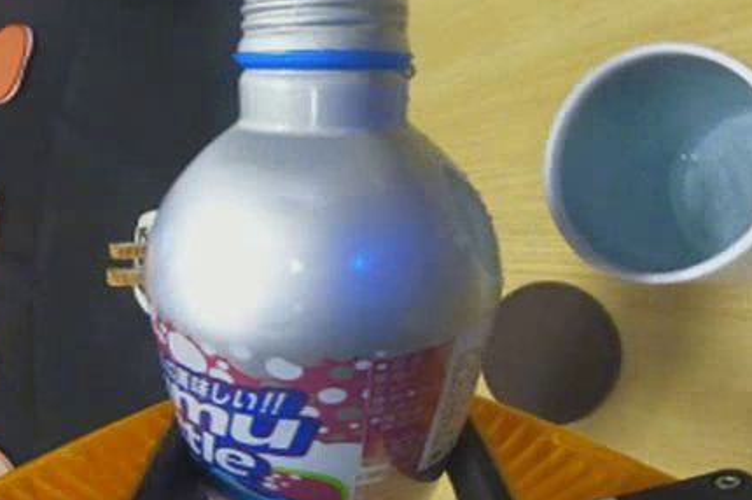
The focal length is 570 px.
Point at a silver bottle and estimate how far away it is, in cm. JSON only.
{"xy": [320, 240], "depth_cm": 8.3}
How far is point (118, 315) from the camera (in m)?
0.702
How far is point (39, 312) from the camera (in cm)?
66.3
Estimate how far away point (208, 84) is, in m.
0.727
